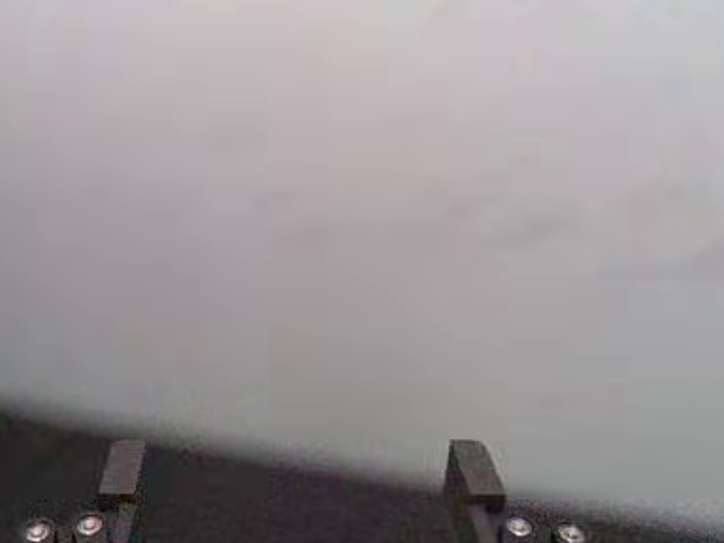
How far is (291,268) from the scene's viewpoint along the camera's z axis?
438 millimetres

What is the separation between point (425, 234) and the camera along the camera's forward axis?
0.404 m

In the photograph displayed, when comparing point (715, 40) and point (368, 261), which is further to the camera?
point (368, 261)

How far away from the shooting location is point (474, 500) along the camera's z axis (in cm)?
15.1

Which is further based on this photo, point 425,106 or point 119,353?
point 119,353

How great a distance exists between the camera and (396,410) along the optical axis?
0.458 meters

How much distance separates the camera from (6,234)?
1.621ft

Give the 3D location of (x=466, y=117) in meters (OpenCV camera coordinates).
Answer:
(0.051, -0.076, 0.372)

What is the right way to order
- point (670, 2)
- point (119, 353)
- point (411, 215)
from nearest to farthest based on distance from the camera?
point (670, 2)
point (411, 215)
point (119, 353)

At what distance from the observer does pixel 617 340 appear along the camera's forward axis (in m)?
0.398

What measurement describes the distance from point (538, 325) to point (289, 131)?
0.551 feet

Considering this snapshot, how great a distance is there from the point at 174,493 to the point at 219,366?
0.084 meters

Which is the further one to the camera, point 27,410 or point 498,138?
point 27,410

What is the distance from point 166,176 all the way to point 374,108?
0.137 meters

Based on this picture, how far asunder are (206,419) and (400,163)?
235mm

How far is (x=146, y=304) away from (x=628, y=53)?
32.0 centimetres

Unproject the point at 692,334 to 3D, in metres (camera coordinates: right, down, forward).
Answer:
(0.159, 0.030, 0.385)

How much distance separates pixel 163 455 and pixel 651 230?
0.335 meters

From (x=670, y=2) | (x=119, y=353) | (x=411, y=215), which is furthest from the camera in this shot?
(x=119, y=353)

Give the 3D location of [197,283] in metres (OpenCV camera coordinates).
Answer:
(-0.105, 0.008, 0.463)

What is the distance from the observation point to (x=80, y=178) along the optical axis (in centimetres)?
45.5

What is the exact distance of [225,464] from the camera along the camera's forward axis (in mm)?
488

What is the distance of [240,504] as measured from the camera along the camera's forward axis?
0.454 meters
